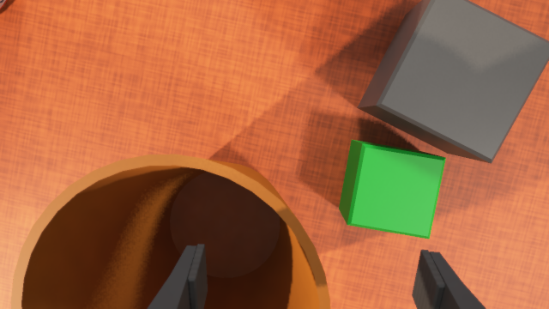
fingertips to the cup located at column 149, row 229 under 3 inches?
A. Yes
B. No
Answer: B
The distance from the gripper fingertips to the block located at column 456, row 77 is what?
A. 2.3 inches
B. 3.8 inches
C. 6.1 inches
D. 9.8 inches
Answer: B
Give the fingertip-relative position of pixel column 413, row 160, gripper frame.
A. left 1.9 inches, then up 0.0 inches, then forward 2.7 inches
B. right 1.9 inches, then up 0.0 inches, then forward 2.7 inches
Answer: B
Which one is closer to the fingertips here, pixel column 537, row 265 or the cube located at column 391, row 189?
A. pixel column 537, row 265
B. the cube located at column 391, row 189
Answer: B
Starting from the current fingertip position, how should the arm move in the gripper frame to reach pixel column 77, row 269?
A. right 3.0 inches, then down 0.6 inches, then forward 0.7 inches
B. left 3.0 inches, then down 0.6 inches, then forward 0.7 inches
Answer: B
